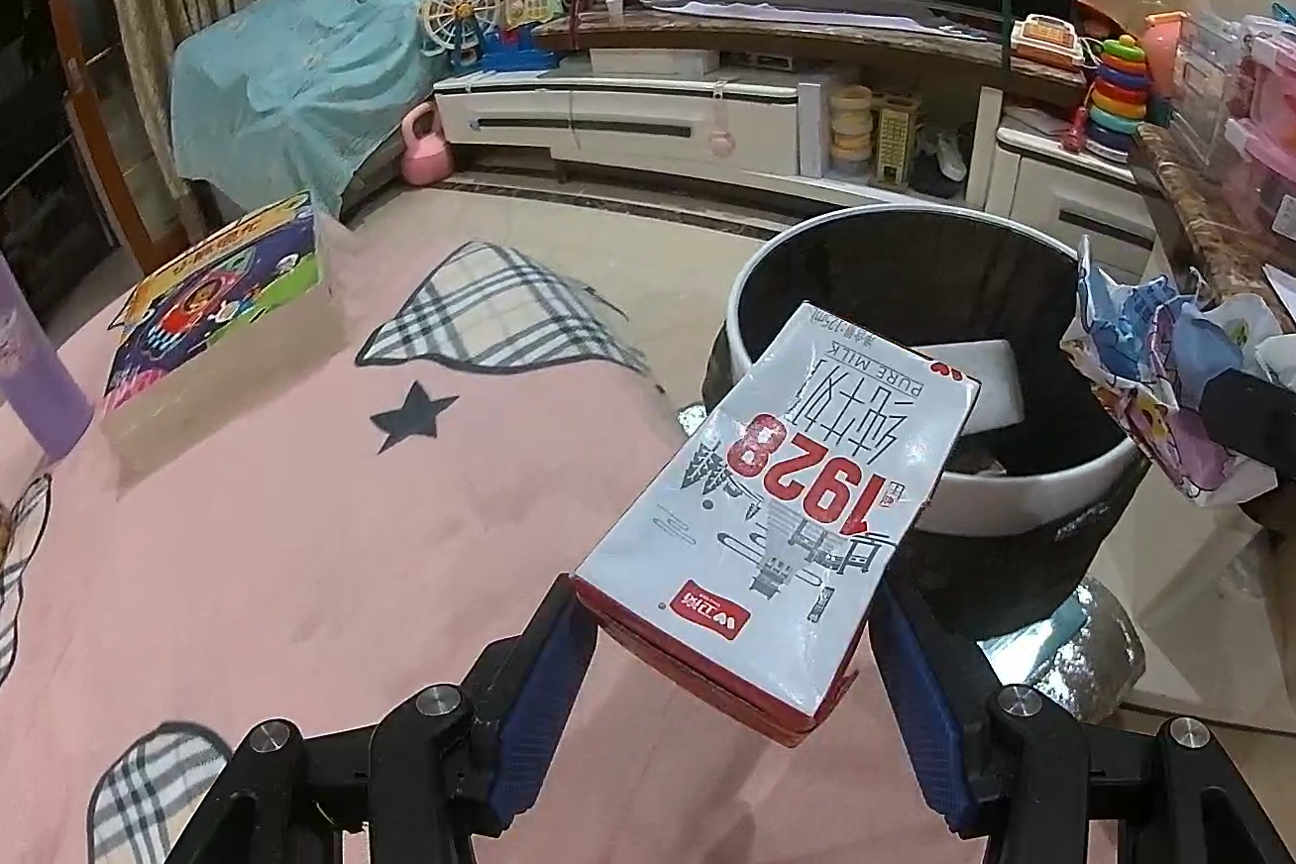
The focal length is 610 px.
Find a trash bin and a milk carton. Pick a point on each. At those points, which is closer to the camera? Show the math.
Trash bin: pixel (1030, 487), depth ≈ 18.5 cm
Milk carton: pixel (788, 507), depth ≈ 10.9 cm
Depths: 10.9 < 18.5
Closer: milk carton
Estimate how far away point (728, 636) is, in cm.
9.3
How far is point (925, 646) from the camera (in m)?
0.089
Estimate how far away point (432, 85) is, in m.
1.465
